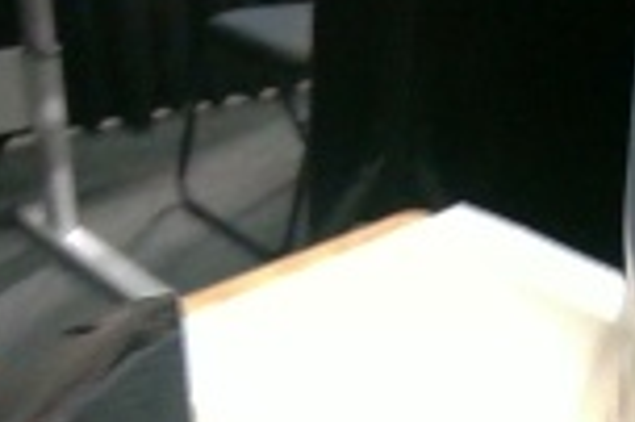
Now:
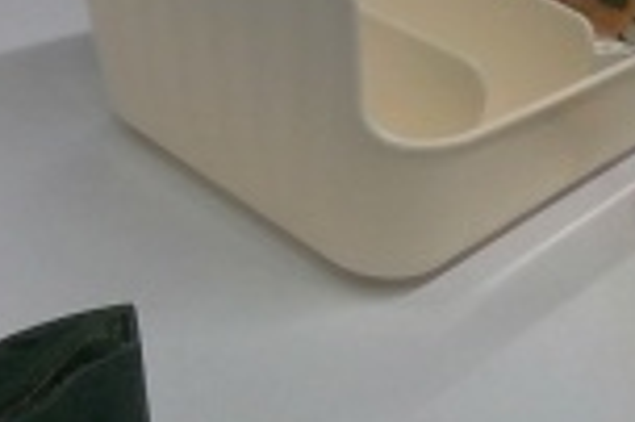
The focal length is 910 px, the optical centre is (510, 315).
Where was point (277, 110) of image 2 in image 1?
out of view
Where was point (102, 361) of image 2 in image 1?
on the gripper
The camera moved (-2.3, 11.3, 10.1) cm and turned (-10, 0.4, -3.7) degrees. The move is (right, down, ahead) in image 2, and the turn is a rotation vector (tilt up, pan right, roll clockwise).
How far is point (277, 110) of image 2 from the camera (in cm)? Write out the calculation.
Same point in image 1: out of view, so can't triangulate
Depth by eye ≈ 22.3 cm
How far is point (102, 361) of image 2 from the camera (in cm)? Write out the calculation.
Same point in image 1: it moves with the camera, so can't triangulate
Depth by eye ≈ 8.1 cm
